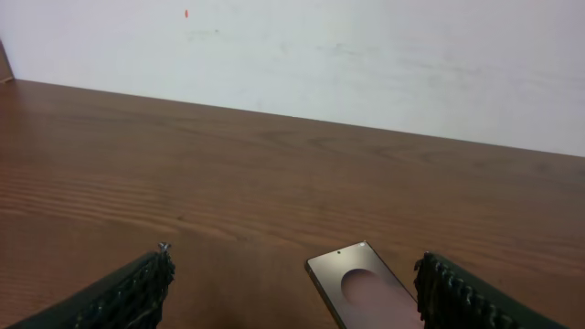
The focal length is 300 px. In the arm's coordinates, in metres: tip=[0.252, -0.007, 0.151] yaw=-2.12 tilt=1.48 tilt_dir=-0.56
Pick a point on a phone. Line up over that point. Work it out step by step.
Phone: pixel (368, 300)
Going straight down, the gripper lands: below the image
Error right in the image ≈ 0.091 m
Error up in the image ≈ 0.103 m
Image right, in the arm's axes = (cos(yaw), sin(yaw)) = (cos(-2.12), sin(-2.12)) = (-0.522, -0.853)
Image up, in the arm's axes = (-sin(yaw), cos(yaw)) = (0.853, -0.522)
Move = error right · image right + error up · image up = 0.091 · (-0.522, -0.853) + 0.103 · (0.853, -0.522) = (0.040, -0.131) m
New position = tip + move = (0.252, -0.007) + (0.040, -0.131) = (0.292, -0.138) m
Length of the move = √(0.040² + (-0.131)²) = 0.137 m
Lined up already (within 0.02 m)? 0.137 ≥ 0.02, so no
